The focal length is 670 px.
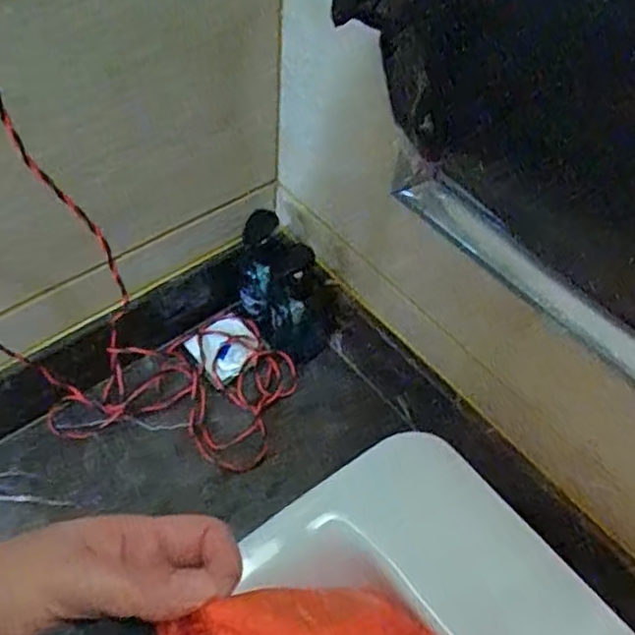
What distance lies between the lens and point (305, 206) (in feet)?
2.800

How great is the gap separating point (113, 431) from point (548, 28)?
61.0cm

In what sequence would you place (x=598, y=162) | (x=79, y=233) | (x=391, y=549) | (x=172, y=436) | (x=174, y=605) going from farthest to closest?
1. (x=172, y=436)
2. (x=391, y=549)
3. (x=79, y=233)
4. (x=598, y=162)
5. (x=174, y=605)

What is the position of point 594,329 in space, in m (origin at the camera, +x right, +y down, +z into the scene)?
(0.261, 0.012, 0.633)

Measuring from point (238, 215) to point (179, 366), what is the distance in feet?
0.647

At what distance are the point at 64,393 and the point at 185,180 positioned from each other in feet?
0.932

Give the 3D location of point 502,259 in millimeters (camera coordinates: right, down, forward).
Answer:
(172, -53, 623)

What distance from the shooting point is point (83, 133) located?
1.979 ft

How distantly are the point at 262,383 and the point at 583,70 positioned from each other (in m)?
0.496

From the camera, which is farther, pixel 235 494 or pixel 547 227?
pixel 235 494

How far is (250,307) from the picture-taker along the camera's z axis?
34.02 inches

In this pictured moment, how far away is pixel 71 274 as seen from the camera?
690 millimetres

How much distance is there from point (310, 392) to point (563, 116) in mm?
433

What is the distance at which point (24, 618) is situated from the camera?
255mm

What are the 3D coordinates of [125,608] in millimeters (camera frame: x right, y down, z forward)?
(-75, 114, 261)

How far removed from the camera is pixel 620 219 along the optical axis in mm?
578

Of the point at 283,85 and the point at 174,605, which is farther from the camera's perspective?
the point at 283,85

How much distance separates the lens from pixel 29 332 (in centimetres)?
71.5

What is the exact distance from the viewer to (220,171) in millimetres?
767

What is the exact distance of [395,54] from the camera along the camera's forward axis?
511mm

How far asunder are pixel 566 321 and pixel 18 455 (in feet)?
2.002

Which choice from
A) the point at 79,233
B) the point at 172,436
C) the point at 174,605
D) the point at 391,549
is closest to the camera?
the point at 174,605

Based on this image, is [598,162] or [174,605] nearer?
[174,605]
